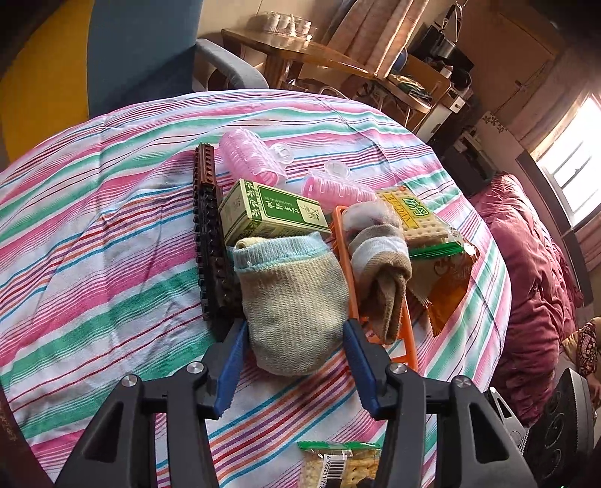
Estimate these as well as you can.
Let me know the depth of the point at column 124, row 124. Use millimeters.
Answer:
Looks like 178 millimeters.
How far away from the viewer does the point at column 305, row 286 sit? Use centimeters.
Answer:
11.2 centimeters or so.
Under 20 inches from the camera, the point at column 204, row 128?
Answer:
yes
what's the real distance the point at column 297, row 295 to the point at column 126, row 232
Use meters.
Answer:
Straight line: 0.133 meters.
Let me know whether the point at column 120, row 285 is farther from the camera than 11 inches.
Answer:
no
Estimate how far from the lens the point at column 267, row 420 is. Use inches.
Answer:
4.4 inches or so.
